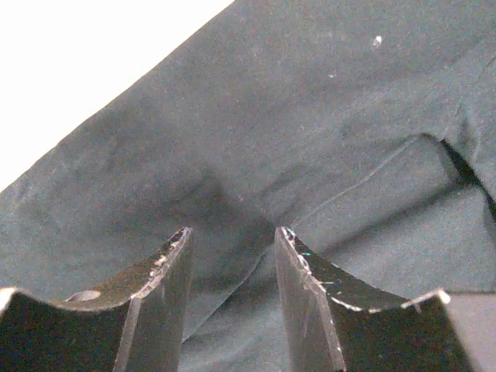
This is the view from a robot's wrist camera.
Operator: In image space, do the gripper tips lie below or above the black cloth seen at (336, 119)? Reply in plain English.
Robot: In the picture, the gripper tips are below the black cloth seen at (336, 119).
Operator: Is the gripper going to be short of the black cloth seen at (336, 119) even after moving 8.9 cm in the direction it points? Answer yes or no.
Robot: No
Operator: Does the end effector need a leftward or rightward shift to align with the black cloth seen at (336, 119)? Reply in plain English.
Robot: Easy: right.
